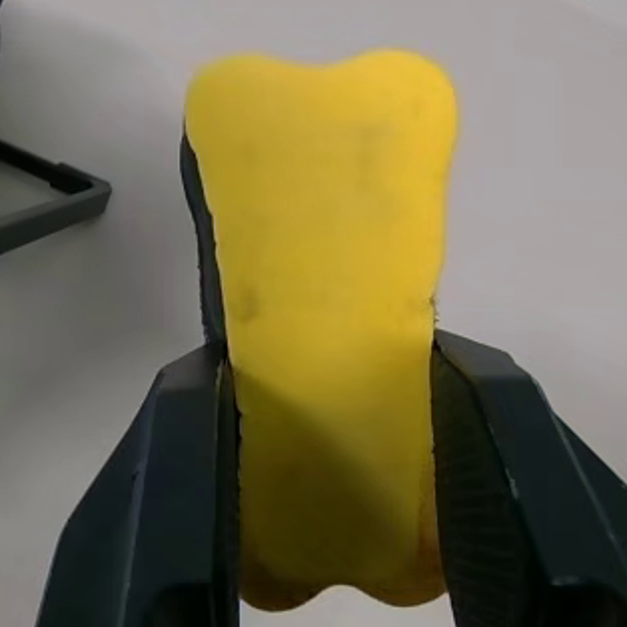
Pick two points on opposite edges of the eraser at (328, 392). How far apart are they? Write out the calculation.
Real size ≈ 6.1 cm
Endpoints: (319, 64), (334, 585)
Apparent size = √((334 - 319)² + (585 - 64)²) = 521 px
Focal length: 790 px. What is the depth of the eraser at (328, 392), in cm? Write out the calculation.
Depth = focal length · real size / apparent size = 790 · 6.1 / 521 = 9.2 cm
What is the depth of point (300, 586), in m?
0.09
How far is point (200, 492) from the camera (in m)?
0.07
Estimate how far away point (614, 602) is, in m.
0.06
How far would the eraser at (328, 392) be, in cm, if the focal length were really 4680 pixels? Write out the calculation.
Depth = focal length · real size / apparent size = 4680 · 6.1 / 521 = 54.8 cm
